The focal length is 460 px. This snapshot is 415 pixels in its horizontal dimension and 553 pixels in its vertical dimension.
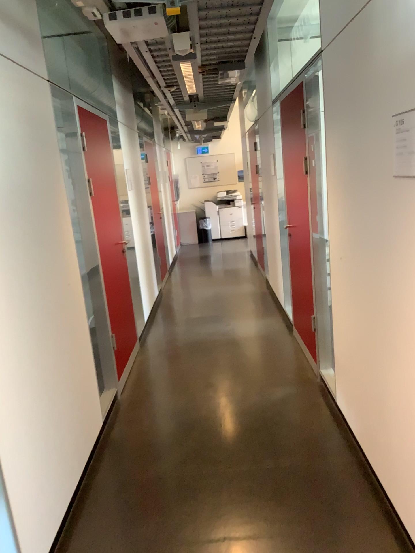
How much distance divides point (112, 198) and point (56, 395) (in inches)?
82.5

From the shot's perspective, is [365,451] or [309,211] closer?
[365,451]

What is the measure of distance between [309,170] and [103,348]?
1.87 meters

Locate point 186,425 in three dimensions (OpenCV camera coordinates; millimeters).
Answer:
(-134, 1004, 2988)

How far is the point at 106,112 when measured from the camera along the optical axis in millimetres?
4137

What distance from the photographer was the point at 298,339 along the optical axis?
405cm

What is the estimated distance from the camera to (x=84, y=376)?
2650mm

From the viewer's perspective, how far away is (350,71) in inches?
80.7

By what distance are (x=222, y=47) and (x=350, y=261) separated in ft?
4.97

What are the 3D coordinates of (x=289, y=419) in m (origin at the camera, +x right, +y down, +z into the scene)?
(0.53, 0.94, 2.92)

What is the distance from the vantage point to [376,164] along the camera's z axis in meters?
1.81

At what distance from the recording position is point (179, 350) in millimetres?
4301

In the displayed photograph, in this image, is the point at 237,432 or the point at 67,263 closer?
the point at 67,263

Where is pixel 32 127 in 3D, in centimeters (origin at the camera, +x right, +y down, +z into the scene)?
(-82, -68, 218)

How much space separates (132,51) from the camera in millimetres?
2803

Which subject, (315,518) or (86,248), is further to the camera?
(86,248)

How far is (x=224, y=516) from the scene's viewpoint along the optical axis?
84.9 inches

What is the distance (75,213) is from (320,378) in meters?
2.05

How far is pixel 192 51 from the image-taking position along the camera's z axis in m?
2.74

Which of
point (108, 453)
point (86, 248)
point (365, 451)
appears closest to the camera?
point (365, 451)

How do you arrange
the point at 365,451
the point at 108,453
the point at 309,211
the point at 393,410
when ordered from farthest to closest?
the point at 309,211
the point at 108,453
the point at 365,451
the point at 393,410

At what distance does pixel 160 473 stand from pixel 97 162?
7.36 ft

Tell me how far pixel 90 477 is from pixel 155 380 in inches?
47.9
